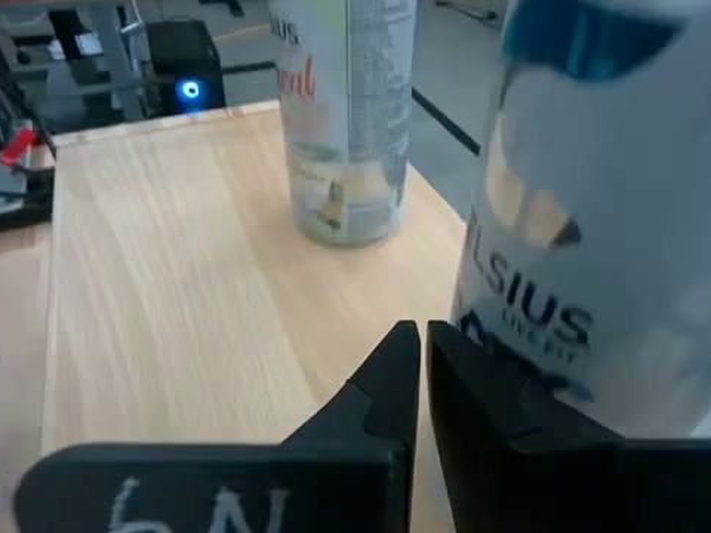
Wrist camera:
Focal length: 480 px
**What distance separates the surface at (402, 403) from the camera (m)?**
0.068 m.

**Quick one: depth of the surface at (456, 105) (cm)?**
I'd estimate 257.7 cm.

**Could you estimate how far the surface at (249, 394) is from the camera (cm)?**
Looks like 17.9 cm.

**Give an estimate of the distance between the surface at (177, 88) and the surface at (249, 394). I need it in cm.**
Somewhere around 193.8 cm.

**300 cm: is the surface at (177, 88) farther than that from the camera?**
No.

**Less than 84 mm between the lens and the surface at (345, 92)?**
No.

